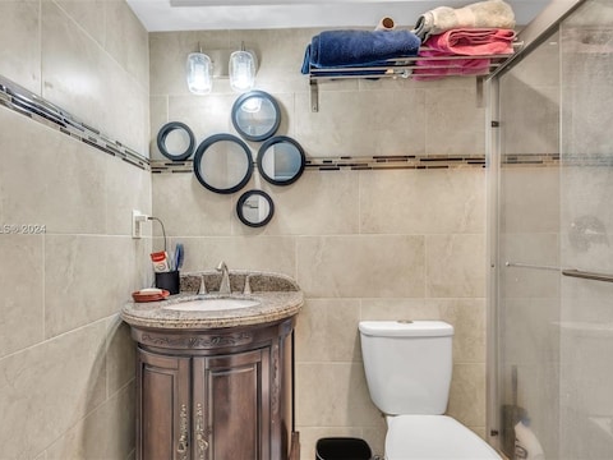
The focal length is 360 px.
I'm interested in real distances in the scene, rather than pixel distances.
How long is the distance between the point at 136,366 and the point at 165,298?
279 mm

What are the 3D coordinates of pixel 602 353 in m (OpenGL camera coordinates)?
(0.92, -0.39, -1.18)

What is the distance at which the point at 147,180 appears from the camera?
1667 mm

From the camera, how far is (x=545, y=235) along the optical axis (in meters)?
1.45

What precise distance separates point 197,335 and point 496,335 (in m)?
1.38

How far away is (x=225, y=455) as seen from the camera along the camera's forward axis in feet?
3.92

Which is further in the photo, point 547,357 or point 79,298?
point 547,357

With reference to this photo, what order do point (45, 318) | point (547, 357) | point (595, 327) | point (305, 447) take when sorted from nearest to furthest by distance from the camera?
point (45, 318)
point (595, 327)
point (547, 357)
point (305, 447)

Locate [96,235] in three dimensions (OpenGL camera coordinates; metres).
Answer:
(-0.71, -0.02, -1.20)

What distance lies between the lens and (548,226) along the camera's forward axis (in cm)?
143

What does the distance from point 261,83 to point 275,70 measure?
90 millimetres

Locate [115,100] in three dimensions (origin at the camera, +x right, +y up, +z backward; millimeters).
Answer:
(-735, 498, -1364)

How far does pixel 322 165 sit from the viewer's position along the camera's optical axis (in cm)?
174

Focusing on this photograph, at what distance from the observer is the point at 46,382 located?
951 mm

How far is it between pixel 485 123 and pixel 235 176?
122cm

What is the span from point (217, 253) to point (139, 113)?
724 millimetres

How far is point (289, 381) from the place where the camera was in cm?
152

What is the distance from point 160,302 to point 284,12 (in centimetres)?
135

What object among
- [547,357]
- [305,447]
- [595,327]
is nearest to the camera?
[595,327]

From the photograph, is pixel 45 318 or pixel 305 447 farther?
pixel 305 447

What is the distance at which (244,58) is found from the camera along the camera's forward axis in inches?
64.3

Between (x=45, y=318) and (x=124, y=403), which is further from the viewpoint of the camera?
(x=124, y=403)

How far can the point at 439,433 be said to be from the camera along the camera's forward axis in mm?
1426
